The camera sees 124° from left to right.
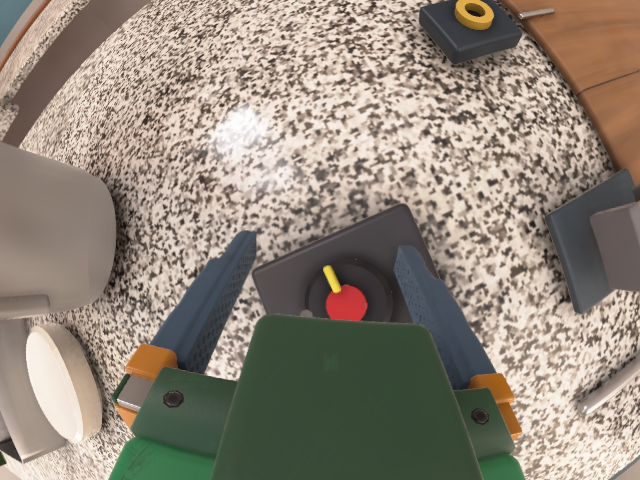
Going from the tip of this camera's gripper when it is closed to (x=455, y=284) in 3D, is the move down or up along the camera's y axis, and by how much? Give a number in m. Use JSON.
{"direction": "down", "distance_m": 0.029}

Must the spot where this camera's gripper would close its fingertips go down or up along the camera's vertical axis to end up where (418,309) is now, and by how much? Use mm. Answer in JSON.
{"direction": "down", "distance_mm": 24}

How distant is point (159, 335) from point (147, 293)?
0.829 ft

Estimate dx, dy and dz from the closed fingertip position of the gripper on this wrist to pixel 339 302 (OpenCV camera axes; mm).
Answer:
(8, 33, 17)

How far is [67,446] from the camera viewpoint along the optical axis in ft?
1.102

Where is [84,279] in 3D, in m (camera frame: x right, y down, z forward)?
(-0.247, 0.041, 0.240)

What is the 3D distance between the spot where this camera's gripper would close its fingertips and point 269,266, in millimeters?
66

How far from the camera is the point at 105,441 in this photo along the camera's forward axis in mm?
303

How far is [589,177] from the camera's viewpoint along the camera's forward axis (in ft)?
0.634

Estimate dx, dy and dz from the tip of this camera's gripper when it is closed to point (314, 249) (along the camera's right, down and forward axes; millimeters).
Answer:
(-8, 0, 42)

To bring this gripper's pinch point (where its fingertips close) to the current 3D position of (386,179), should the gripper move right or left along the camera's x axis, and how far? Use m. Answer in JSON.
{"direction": "right", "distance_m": 0.051}

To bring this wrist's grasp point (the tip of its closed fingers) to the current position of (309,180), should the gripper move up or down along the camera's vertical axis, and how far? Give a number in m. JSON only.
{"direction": "up", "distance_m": 0.058}

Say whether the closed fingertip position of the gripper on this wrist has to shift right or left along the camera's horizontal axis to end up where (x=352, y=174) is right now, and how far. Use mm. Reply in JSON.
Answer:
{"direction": "right", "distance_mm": 23}

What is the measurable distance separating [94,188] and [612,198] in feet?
1.680

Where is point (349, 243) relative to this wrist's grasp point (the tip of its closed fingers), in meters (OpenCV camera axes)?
(0.017, -0.004, 0.037)

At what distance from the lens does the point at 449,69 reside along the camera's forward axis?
231 mm

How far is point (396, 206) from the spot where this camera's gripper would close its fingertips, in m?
0.067

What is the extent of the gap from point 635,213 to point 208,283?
239mm

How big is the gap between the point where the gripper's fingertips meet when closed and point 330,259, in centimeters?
4.0

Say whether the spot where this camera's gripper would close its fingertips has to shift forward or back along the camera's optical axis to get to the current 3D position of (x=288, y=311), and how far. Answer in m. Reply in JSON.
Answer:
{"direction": "forward", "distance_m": 0.044}
